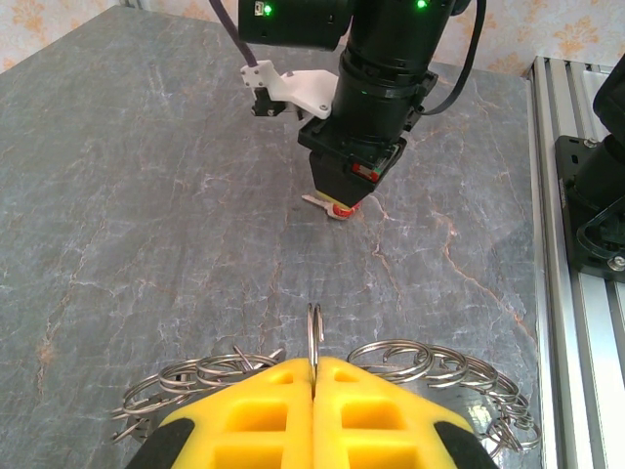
### whats closer to the camera the spot at pixel column 511, row 108 or the spot at pixel column 504, row 354
the spot at pixel column 504, row 354

### distance from the spot at pixel column 210, row 416 to the spot at pixel column 504, row 354? No need to be exact.
12 inches

### Tell me whether the spot at pixel column 104, row 64 is closer to the camera than the spot at pixel column 270, row 86. Write 1 for yes and 0 for no.
0

### The spot at pixel column 252, row 206 and the spot at pixel column 440, row 92: which is further from the camera?
the spot at pixel column 440, row 92

### Is the spot at pixel column 210, row 416 in excess of 3.5 inches from the lens? Write 1 for yes and 0 for no.
0

### How much distance lies between the spot at pixel column 252, row 206 and the spot at pixel column 104, row 64, point to point? No need to be exact.
14 inches

### How far apart are the spot at pixel column 511, row 108 and the spot at pixel column 270, row 86 in real space, point to point? No need to be exact.
14 inches

